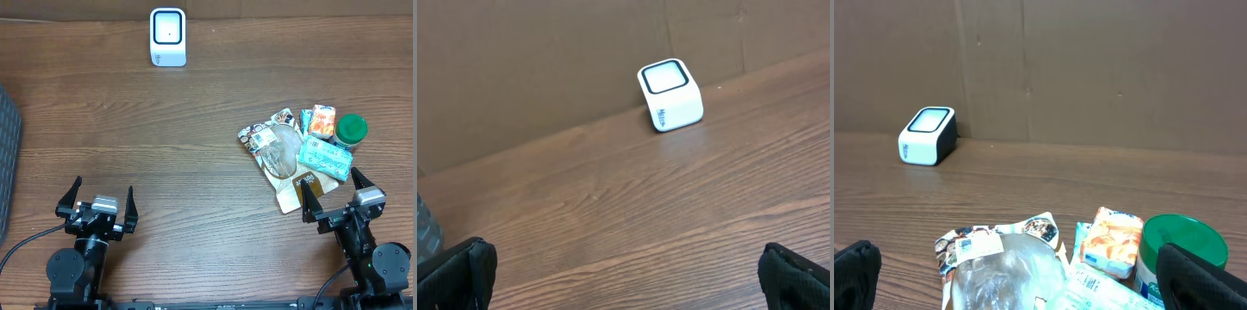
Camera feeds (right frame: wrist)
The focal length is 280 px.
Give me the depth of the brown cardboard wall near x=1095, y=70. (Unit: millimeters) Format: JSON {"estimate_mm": 573}
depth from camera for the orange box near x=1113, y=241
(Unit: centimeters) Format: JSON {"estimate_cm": 29}
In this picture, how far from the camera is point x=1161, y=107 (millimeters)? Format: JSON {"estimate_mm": 578}
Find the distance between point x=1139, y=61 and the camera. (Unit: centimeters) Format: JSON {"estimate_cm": 55}
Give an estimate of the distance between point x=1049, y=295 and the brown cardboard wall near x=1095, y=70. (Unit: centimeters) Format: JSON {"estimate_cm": 45}
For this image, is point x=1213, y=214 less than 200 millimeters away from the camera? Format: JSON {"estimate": false}
